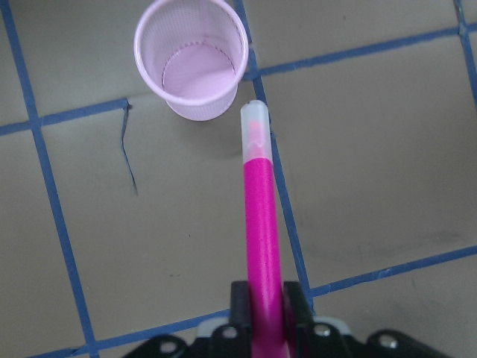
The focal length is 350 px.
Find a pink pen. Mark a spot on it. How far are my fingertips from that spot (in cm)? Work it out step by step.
Where the fingertips would meet: at (265, 303), depth: about 16.0 cm
Pink pen: at (269, 344), depth: about 14.0 cm
Ahead = object depth - fingertip depth = 14.0 - 16.0 = -2.0 cm
Right of the fingertips: about 0.0 cm
Down from the fingertips: about 0.9 cm
Straight-line distance = sqrt(ahead^2 + right^2 + down^2) = sqrt((-2.0)^2 + 0.0^2 + 0.9^2) = 2.2 cm
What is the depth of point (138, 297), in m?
0.374
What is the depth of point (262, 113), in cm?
19.1
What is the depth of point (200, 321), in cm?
37.8
